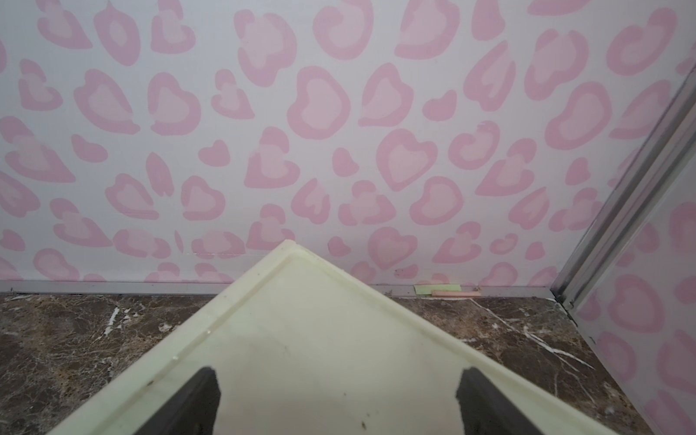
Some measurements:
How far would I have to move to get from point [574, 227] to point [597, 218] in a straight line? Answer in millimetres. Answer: 28 mm.
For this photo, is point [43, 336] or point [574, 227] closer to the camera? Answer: Point [43, 336].
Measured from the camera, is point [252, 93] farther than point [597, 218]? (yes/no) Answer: No.
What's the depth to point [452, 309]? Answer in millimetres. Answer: 425 mm.
